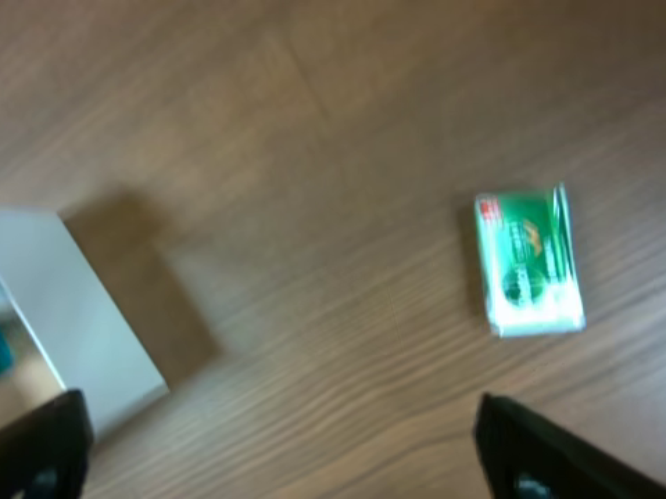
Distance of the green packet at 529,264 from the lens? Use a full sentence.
Measured from the camera, the green packet at 529,264 is 31.1 cm away.
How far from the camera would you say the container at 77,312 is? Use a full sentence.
The container at 77,312 sits 33.1 cm from the camera.
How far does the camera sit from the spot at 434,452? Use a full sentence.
From where the picture was taken, the spot at 434,452 is about 35.2 cm away.
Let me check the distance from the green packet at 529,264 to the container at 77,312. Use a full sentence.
Taking depth into account, the green packet at 529,264 and the container at 77,312 are 33.0 cm apart.
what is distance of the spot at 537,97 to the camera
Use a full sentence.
From the viewpoint of this photo, the spot at 537,97 is 34.2 cm away.
